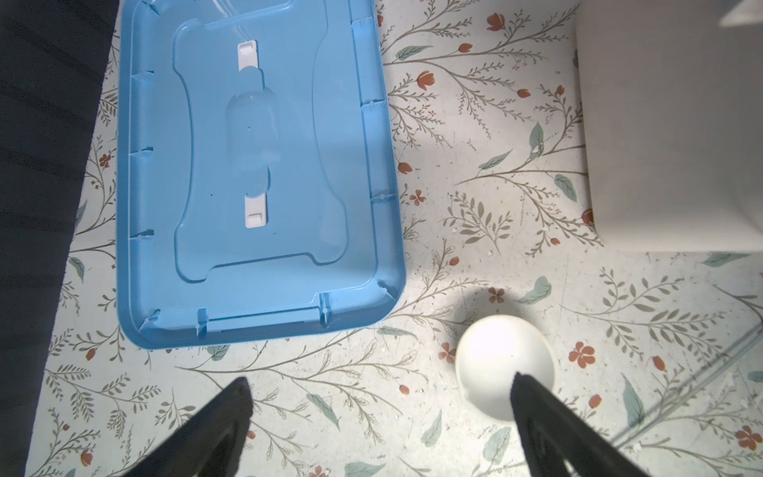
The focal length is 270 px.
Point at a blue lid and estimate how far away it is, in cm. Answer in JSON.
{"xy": [260, 234], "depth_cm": 22.9}
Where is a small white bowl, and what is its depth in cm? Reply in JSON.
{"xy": [504, 346], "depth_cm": 19.3}
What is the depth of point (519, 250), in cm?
20.4
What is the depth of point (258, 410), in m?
0.216
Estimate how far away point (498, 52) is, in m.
0.224
